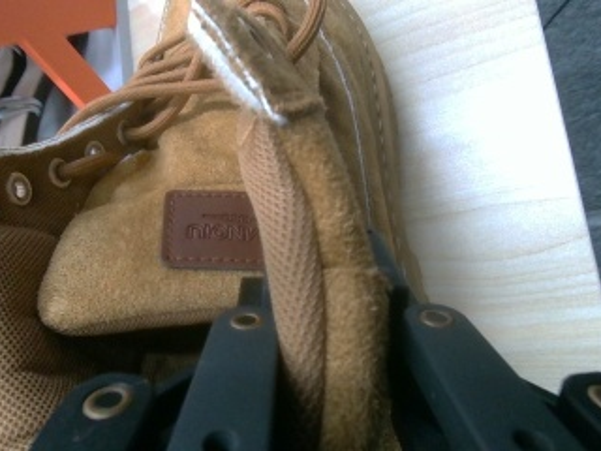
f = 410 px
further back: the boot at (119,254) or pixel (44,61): Pixel (44,61).
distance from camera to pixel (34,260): 0.102 m.
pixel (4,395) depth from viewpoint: 0.083 m.
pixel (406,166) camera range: 0.221 m.
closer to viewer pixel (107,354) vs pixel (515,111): Pixel (107,354).
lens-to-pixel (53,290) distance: 0.098 m.
